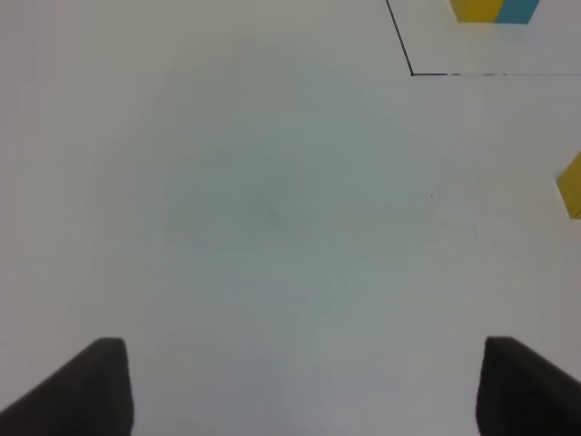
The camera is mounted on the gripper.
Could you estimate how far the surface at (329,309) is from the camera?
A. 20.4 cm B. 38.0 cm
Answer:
B.
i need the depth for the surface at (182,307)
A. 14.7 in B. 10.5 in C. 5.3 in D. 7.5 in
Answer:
A.
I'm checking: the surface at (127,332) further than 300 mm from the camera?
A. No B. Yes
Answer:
B.
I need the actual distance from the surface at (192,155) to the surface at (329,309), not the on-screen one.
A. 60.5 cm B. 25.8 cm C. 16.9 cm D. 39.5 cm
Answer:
C.
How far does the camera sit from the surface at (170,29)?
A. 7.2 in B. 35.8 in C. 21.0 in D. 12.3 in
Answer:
C.
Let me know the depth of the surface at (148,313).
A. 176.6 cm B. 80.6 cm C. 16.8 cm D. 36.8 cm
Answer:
D.
